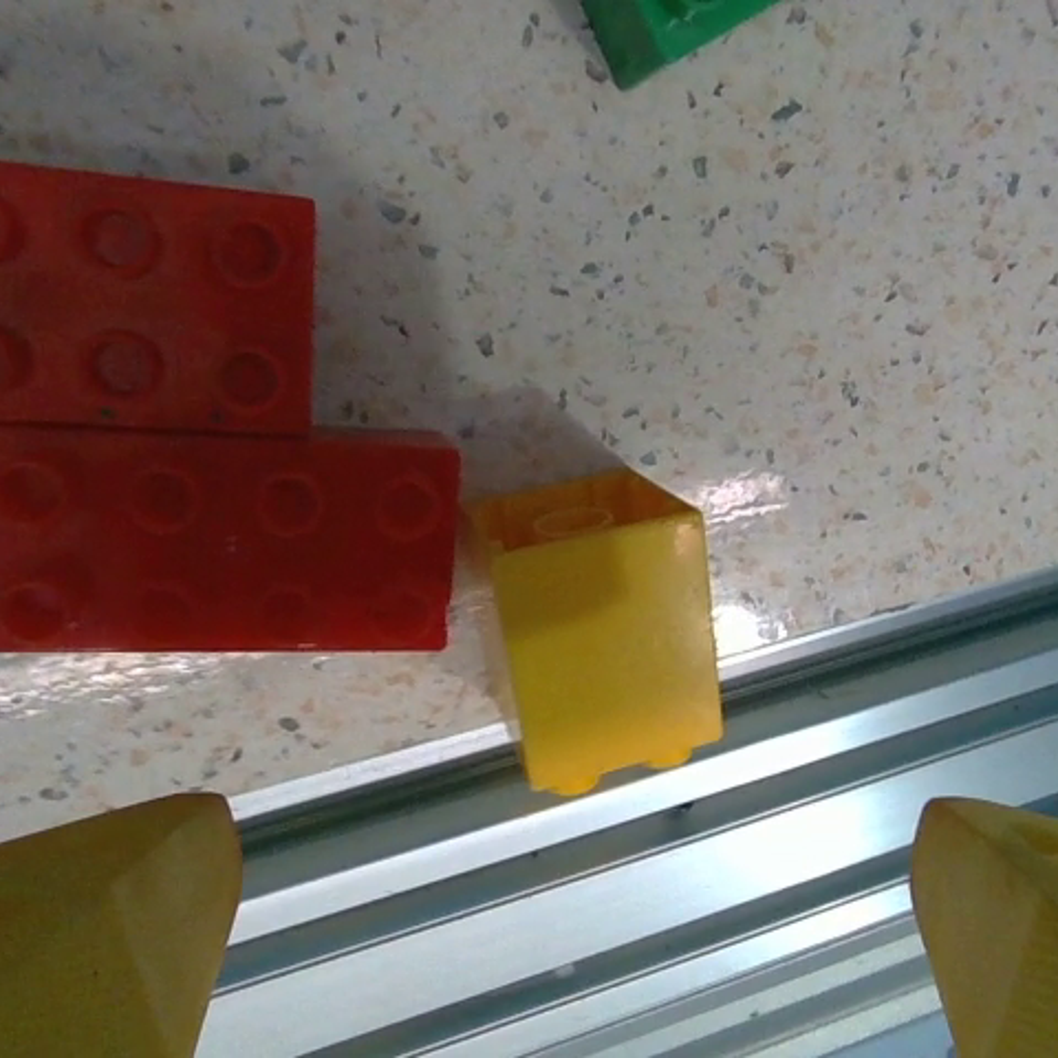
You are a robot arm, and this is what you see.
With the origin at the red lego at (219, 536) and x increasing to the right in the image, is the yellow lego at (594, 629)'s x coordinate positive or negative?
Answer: Positive.
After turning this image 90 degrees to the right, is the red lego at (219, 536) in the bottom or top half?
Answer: Top.
